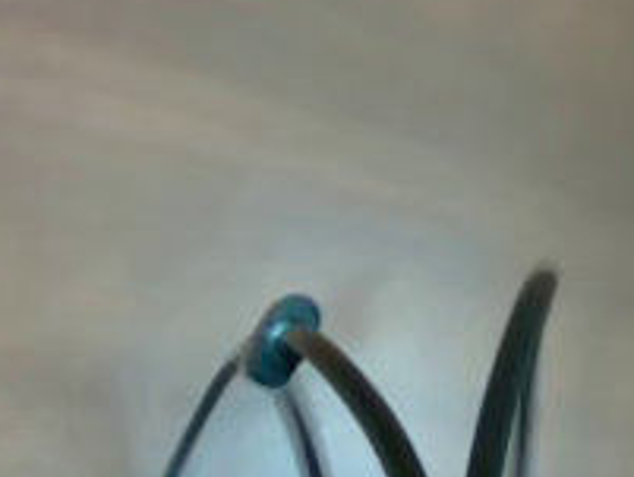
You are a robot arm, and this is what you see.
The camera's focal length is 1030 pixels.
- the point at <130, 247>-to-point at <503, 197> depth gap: 9.2cm
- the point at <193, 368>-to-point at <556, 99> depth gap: 10.3cm
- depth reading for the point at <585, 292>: 42.3cm
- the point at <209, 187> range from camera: 31.9cm
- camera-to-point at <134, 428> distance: 30.1cm
